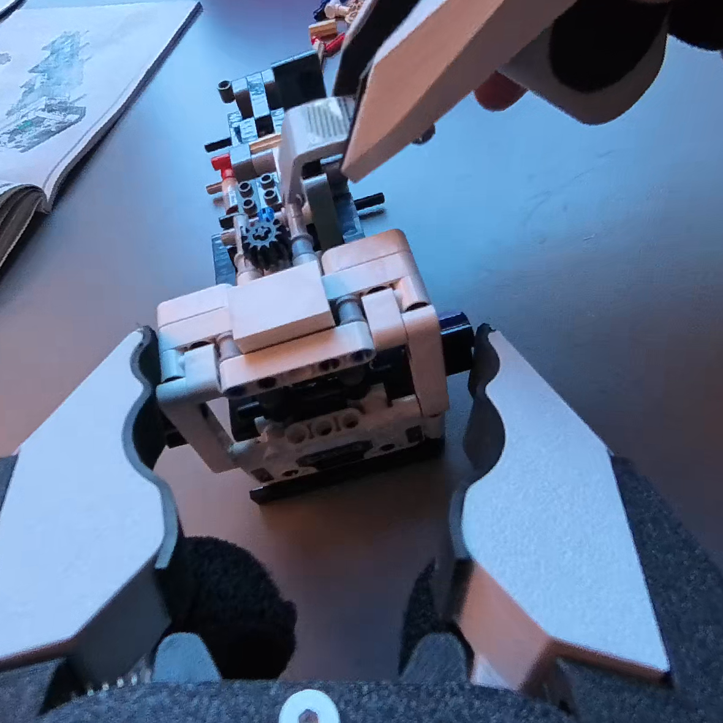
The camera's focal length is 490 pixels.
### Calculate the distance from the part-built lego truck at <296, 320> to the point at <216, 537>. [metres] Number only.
0.091

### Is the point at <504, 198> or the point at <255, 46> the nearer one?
point at <504, 198>

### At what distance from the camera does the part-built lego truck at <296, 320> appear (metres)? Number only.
0.113

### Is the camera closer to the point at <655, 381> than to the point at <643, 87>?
nope

